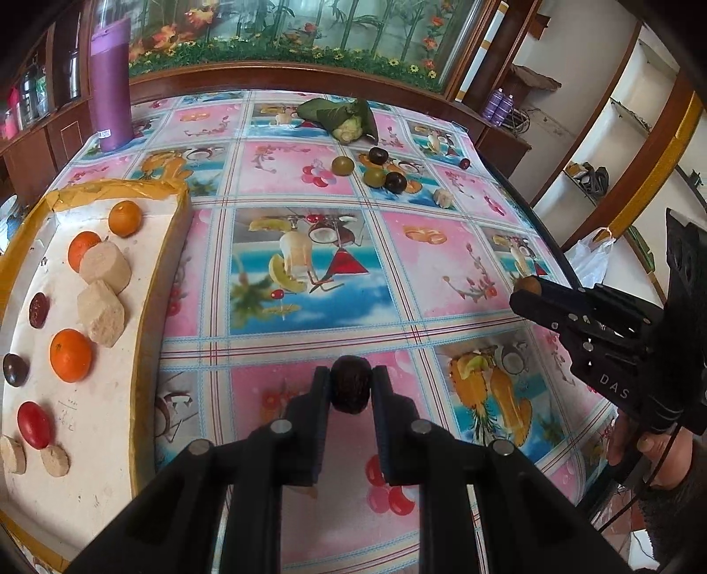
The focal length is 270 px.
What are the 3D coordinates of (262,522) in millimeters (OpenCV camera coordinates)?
(-19, 47, 42)

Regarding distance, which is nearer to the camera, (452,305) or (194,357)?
(194,357)

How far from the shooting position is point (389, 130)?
41.5 centimetres

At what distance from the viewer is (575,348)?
4.39 inches

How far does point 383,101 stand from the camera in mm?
1018

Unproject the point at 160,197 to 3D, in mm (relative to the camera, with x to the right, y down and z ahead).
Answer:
(-162, -92, 179)

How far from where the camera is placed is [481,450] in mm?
68

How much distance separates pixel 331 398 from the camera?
11.2 centimetres

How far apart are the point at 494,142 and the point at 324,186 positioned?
1.402 meters

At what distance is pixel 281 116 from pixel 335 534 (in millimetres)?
512

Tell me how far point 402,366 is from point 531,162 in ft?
5.640

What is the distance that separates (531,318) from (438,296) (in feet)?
0.295

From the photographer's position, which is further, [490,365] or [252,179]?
[252,179]

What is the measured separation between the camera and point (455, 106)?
104.8 cm

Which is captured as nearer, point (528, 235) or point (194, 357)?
point (194, 357)

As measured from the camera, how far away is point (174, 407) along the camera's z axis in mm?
128

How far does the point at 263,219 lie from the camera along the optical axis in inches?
8.79

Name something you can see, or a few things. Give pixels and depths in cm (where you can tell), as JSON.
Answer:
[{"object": "pale chunk", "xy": [443, 198], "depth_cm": 30.2}, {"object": "red tomato", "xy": [33, 424]}, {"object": "small red fruit", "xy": [464, 164], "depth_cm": 40.9}, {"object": "leafy cauliflower", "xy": [349, 122], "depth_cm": 32.2}, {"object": "dark brown wrinkled fruit", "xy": [350, 389], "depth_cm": 11.0}, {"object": "tablecloth", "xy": [442, 274], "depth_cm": 24.5}]
